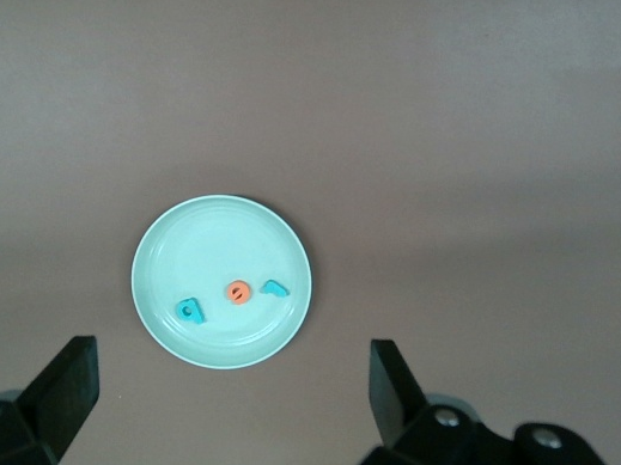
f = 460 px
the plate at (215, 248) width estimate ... 19.6 cm
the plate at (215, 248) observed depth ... 52.1 cm
